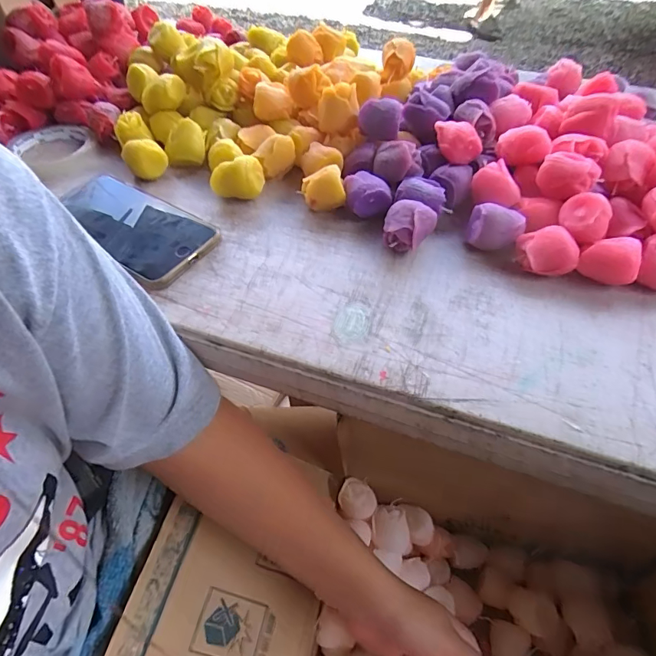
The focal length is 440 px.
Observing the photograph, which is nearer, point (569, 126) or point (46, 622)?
point (46, 622)

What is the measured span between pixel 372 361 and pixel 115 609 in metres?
0.289

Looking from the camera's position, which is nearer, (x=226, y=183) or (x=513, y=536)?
(x=226, y=183)

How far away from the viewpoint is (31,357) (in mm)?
209

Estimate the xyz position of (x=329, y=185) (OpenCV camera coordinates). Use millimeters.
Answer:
(1, -124, 381)

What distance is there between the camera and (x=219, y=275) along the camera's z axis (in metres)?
0.357

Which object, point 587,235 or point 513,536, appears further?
point 513,536

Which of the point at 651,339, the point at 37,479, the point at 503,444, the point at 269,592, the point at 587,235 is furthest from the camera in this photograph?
the point at 269,592

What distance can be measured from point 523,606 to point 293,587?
0.230 metres

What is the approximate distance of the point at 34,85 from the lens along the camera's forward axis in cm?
47.9

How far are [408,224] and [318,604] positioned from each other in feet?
1.150

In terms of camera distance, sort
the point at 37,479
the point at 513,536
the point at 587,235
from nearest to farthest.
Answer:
the point at 37,479
the point at 587,235
the point at 513,536

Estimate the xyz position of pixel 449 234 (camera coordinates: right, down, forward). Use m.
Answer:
(0.109, -0.084, 0.392)

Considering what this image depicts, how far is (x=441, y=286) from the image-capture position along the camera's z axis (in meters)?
0.345

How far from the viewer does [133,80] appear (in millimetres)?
520

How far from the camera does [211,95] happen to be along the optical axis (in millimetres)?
471

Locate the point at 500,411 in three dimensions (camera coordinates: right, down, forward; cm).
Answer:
(11.0, 5.4, 28.0)

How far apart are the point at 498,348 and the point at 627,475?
0.348ft

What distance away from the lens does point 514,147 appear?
38.4 centimetres

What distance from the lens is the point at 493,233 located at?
35.5 centimetres

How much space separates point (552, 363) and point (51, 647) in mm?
415

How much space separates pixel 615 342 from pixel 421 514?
0.261 metres

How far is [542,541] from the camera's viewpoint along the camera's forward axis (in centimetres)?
45.7
